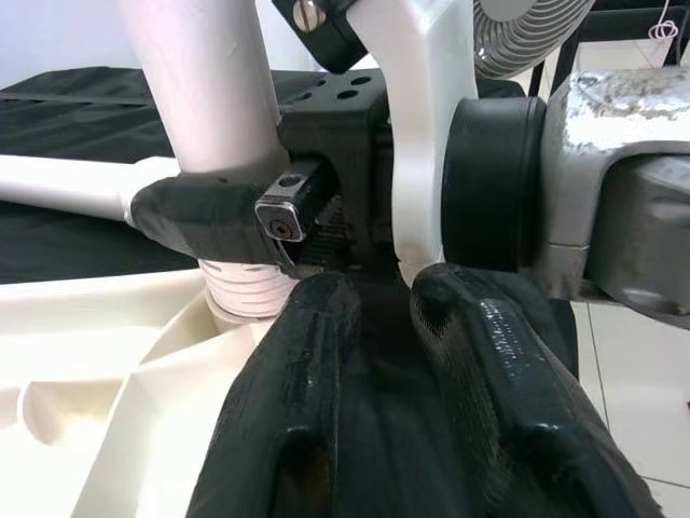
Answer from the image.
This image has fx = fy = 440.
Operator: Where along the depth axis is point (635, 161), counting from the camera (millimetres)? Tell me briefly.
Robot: The depth of point (635, 161) is 83 mm.
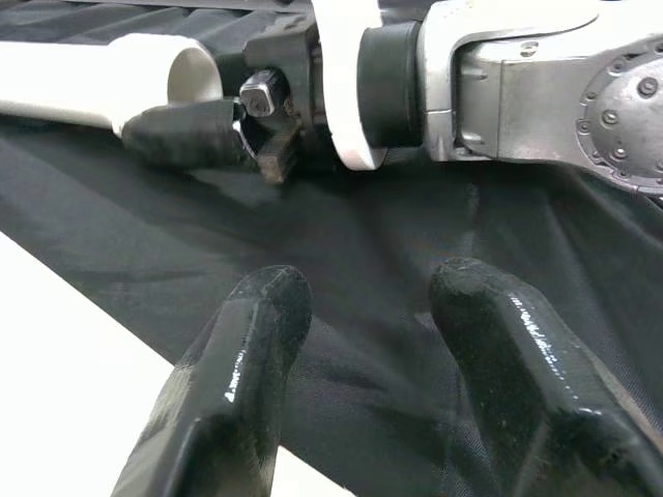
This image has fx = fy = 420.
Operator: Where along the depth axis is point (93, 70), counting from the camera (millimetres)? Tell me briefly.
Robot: The depth of point (93, 70) is 181 mm.
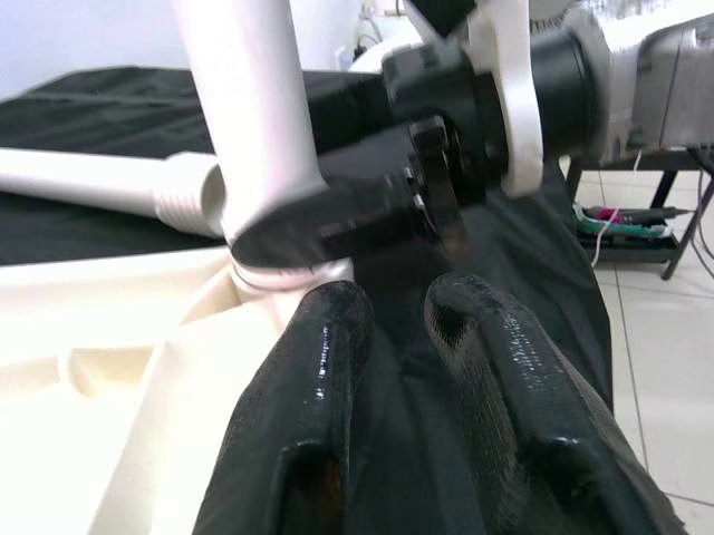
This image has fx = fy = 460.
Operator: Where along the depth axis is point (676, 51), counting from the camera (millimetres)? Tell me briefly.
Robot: The depth of point (676, 51) is 136 mm.
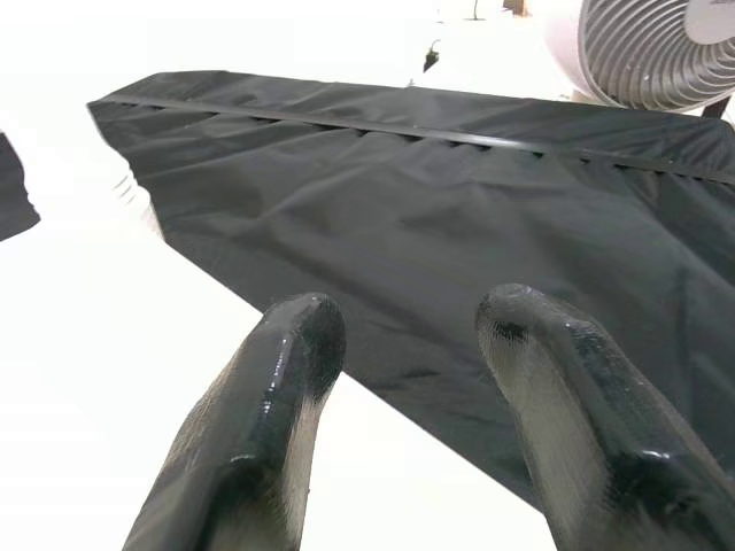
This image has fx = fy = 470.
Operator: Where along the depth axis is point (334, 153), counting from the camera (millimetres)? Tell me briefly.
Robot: The depth of point (334, 153) is 355 mm.
